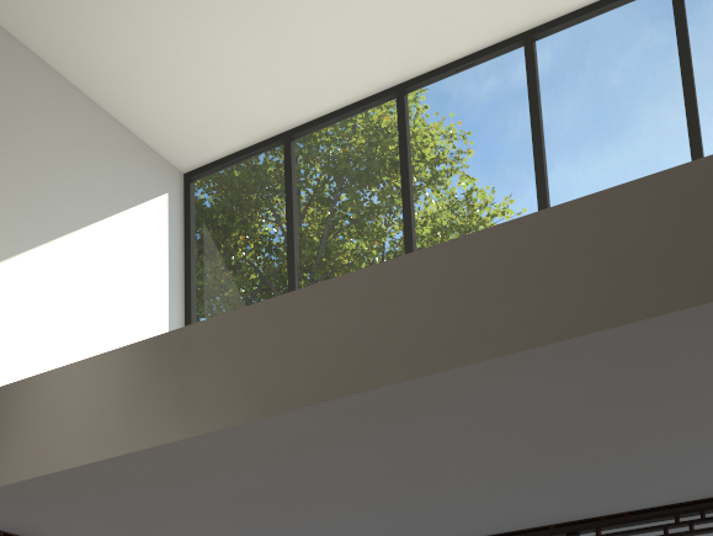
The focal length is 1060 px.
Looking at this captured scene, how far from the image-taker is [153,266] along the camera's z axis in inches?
300

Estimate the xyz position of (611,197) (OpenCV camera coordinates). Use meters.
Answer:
(0.85, -0.21, 3.85)

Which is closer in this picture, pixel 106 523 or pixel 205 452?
pixel 205 452

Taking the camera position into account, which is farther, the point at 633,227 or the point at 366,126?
the point at 366,126

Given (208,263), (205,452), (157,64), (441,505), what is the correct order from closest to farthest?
(205,452) < (441,505) < (157,64) < (208,263)

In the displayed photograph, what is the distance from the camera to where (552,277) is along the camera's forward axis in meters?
3.83

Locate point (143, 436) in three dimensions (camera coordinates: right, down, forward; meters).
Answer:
(-0.90, 0.68, 4.45)

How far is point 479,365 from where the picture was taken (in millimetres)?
3846

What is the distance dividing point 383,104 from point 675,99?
1.93m

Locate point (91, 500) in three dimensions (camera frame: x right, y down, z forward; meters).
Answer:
(-1.28, 1.08, 5.01)

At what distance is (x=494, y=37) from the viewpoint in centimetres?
733

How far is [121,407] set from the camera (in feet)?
15.0

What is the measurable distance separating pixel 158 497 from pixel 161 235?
3.12m

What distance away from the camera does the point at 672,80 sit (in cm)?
667

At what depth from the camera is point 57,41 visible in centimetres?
708

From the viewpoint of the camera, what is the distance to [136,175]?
7.76 meters

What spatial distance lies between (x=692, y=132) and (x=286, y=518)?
10.2 feet

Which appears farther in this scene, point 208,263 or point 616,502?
point 208,263

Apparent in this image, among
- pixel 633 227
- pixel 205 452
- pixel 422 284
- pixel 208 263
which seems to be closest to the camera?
pixel 633 227

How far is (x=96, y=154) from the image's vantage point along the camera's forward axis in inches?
292

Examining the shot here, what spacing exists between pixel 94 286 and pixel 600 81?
3.28 meters

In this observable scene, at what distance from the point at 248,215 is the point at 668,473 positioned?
3.84m

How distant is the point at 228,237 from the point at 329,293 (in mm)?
3733
